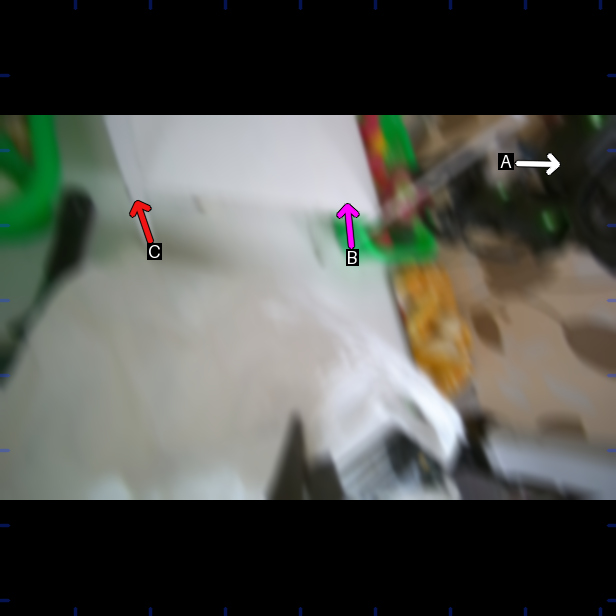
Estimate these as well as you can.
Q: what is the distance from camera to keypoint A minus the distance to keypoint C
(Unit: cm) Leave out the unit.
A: 4.0
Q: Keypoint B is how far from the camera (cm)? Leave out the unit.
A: 27.9
